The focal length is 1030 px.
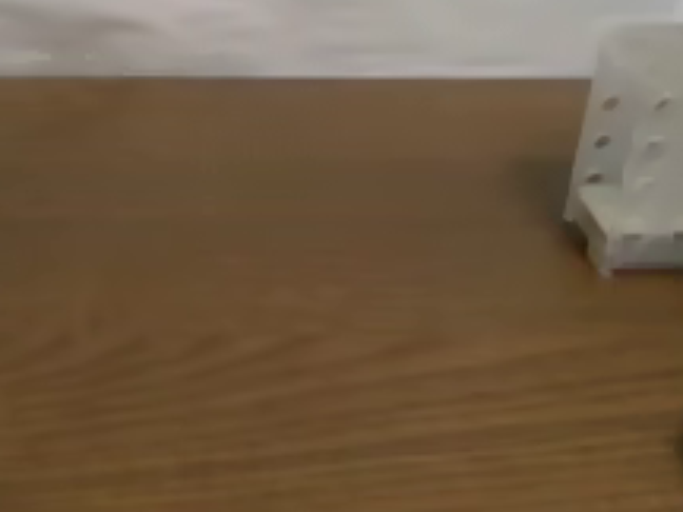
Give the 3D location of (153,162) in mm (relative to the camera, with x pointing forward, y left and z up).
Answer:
(535, 100, 50)

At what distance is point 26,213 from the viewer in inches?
18.93

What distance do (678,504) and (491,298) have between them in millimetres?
120

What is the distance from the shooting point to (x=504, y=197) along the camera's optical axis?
20.83 inches

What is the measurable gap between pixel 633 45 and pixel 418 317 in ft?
0.492

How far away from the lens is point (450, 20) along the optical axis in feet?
2.096

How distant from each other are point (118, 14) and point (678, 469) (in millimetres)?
404

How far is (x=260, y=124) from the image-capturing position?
0.582m

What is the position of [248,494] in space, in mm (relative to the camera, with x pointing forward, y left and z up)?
(344, 32, -79)

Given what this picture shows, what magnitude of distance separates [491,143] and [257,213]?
0.151 m

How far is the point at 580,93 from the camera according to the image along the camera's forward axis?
0.649 m

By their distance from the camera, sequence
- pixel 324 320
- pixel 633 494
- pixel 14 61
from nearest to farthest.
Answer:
pixel 633 494
pixel 324 320
pixel 14 61

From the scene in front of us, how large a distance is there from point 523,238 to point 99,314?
0.660ft

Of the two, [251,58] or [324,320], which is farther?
[251,58]

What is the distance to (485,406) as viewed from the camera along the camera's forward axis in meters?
0.396

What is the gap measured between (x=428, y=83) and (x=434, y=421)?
308 millimetres

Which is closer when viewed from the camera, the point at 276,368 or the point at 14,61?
the point at 276,368

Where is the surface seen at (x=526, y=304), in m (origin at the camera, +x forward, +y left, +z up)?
(0.453, -0.075, -0.020)

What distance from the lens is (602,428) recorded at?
0.393 m

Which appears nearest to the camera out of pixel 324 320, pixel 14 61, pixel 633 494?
pixel 633 494

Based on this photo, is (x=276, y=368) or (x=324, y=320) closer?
(x=276, y=368)

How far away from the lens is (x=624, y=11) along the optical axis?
2.129 feet

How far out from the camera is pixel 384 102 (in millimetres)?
618
